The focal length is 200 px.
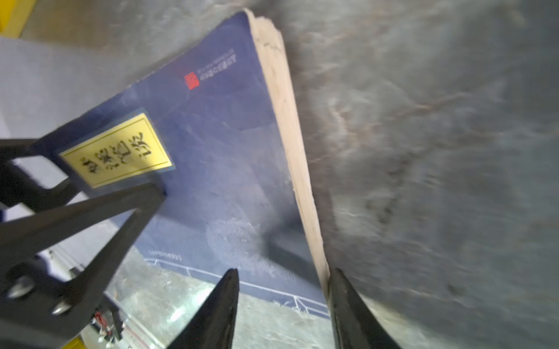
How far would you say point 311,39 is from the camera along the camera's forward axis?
0.078 meters

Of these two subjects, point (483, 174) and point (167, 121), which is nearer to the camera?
point (483, 174)

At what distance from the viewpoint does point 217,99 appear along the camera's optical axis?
0.275ft

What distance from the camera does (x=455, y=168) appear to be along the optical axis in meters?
0.066

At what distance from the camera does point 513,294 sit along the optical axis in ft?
0.220

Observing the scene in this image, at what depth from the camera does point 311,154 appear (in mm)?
91

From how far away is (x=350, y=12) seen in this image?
2.76 inches

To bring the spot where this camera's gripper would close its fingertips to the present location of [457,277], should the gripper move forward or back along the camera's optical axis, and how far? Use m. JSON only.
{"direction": "back", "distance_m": 0.020}

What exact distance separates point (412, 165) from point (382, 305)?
6.4 cm

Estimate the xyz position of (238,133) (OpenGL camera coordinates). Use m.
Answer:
(-0.020, 0.014, -0.086)

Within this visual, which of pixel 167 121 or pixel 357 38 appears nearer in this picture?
pixel 357 38

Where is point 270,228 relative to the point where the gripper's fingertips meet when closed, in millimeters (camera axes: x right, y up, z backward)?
(-5, 21, -6)

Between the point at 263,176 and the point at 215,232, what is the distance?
0.057m

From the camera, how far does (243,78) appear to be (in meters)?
0.076

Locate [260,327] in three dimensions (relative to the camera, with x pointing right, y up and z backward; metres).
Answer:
(-0.016, -0.109, -0.143)

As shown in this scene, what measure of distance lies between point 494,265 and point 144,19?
0.209 m

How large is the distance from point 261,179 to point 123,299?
1.207 ft

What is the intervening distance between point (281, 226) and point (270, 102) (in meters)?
0.055

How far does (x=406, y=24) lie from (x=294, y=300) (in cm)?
12.7

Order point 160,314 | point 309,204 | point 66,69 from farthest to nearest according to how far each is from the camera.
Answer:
point 160,314 → point 66,69 → point 309,204

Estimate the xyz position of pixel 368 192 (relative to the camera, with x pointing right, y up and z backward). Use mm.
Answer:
(36, -10, -82)

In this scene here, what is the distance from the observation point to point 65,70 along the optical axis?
201 mm

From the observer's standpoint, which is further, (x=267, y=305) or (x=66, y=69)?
(x=66, y=69)

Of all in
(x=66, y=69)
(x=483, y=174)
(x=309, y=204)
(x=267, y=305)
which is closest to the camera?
(x=483, y=174)

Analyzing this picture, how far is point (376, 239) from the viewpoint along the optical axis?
0.086 meters

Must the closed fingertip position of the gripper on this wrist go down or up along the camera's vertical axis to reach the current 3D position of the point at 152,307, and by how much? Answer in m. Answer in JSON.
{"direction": "down", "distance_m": 0.113}

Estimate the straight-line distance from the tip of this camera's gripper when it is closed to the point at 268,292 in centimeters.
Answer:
3.3
